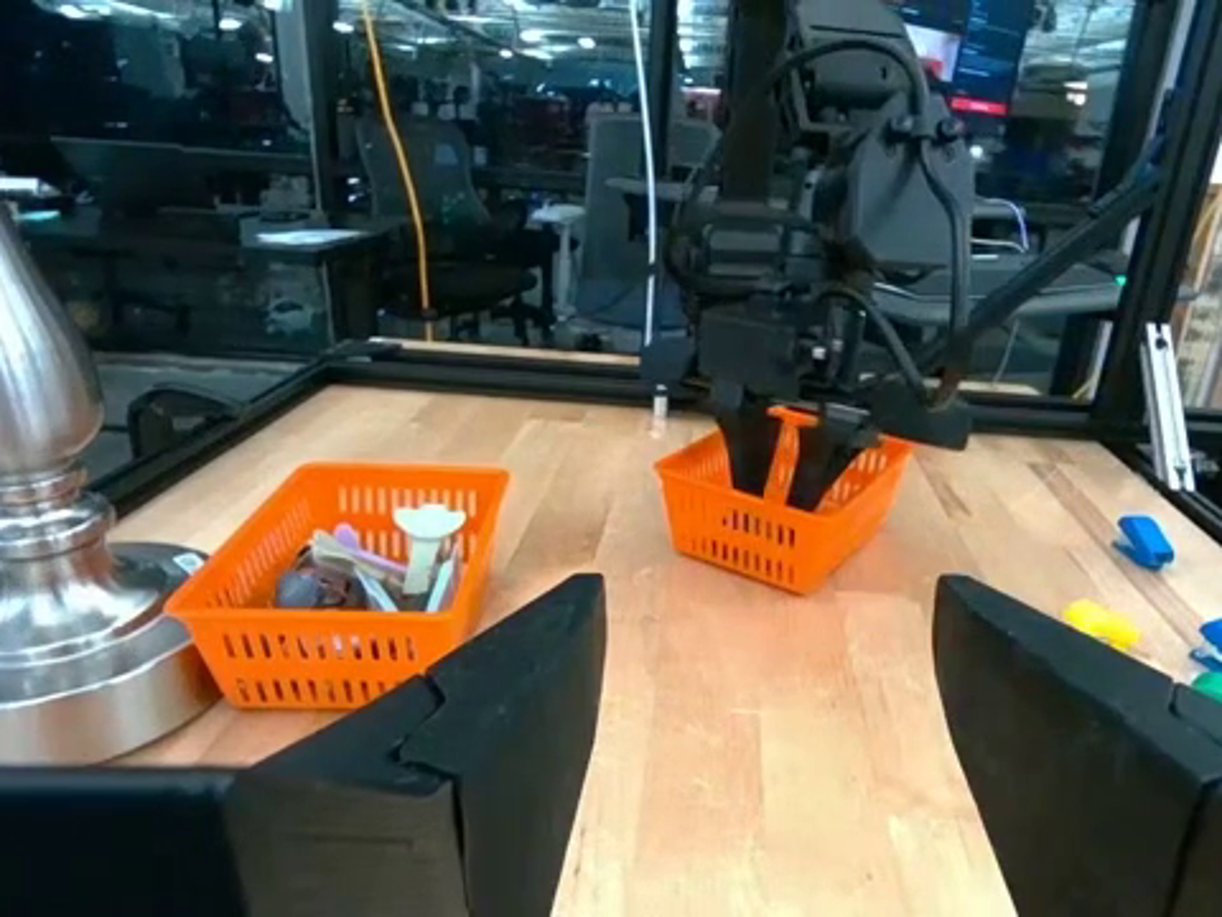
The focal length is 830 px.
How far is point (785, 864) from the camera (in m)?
0.297
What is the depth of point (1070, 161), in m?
3.211
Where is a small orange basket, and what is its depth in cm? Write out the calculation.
Location: (301, 661)
Edge pixels: (187, 582), (483, 590)
Size in the image = √((483 - 187)² + (590 - 582)²) = 296 px
True size ≈ 11.9 cm
Distance = focal length × true size / size in the image = 830 × 11.9 / 296 = 33.4 cm
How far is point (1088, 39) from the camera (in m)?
3.085
